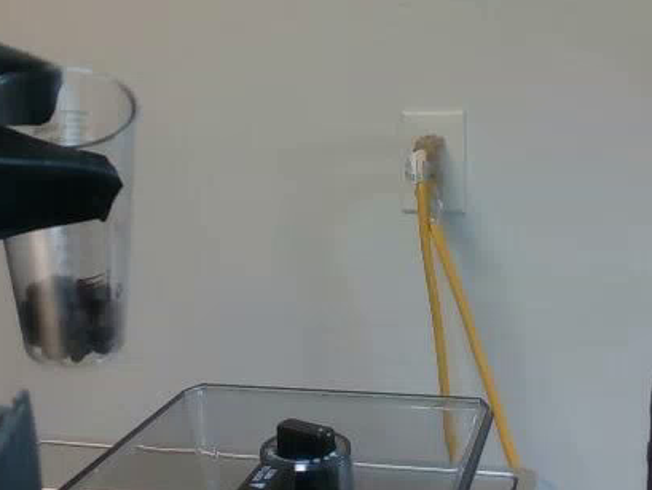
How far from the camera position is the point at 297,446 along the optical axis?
384 millimetres

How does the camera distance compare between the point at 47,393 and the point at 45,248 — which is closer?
the point at 45,248

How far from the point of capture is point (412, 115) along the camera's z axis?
112.7 cm

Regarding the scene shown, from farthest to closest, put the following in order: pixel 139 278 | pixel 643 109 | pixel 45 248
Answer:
pixel 139 278
pixel 643 109
pixel 45 248

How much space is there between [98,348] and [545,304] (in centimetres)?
83.1

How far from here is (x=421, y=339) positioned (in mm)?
1182

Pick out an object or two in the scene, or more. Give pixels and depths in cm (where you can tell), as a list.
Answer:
- socket (432, 158): 113.1 cm
- glass (75, 232)
- clear bean hopper (306, 425)

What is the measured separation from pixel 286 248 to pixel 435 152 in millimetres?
224

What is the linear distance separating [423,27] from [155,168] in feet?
1.250

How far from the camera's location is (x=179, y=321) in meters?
1.270

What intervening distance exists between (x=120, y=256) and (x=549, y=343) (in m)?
0.867

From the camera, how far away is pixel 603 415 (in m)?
1.150

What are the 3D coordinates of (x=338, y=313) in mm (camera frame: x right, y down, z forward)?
(16, 85, 1206)

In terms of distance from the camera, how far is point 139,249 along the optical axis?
1.268 m

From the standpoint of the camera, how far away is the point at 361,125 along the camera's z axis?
114.6 cm

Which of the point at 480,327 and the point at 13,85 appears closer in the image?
the point at 13,85

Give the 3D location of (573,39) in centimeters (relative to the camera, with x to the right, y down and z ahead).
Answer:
(27.0, -22.5, 106.7)

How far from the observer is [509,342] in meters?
1.163
